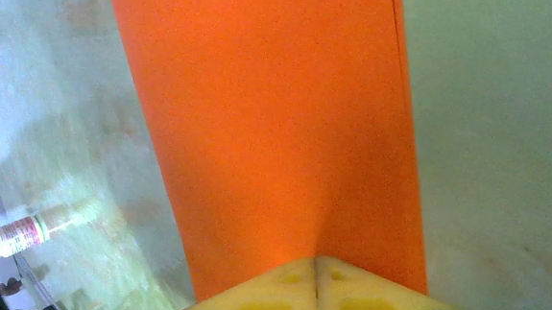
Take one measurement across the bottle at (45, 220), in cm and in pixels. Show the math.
Real size ≈ 2.6 cm
Edge pixels: (41, 210), (52, 236)
Size in the image = √((52 - 41)² + (236 - 210)²) = 28 px
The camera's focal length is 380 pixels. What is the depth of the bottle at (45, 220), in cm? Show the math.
Depth = focal length × real size / size in the image = 380 × 2.6 / 28 = 35.3 cm
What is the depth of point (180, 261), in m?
0.15
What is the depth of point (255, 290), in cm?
7.3
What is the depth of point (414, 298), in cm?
6.9
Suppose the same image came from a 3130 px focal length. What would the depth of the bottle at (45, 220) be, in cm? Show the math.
Depth = focal length × real size / size in the image = 3130 × 2.6 / 28 = 290.6 cm
